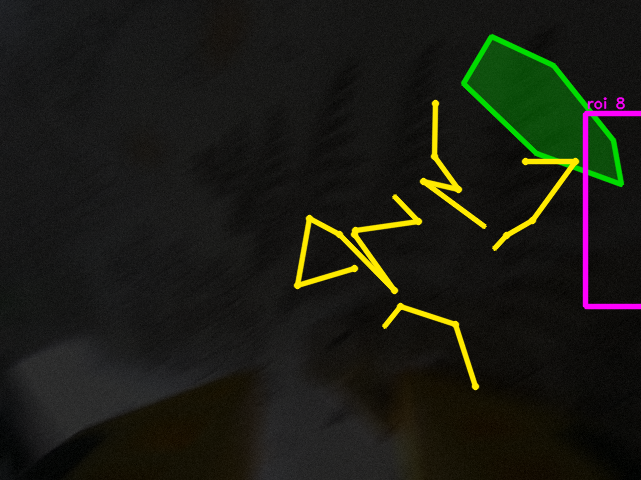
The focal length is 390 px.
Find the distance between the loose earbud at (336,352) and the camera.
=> 9.2 cm
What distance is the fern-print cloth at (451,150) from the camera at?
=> 7.9 cm
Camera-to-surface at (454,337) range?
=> 8.6 cm
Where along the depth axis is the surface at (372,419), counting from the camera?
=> 9.8 cm
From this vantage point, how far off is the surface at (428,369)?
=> 9.1 cm
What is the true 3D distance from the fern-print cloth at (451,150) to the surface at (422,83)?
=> 1.5 cm
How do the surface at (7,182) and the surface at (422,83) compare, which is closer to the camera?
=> the surface at (422,83)
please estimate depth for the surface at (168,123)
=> 11.2 cm
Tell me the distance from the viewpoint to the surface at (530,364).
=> 8.0 cm
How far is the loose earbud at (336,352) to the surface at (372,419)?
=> 2.2 cm
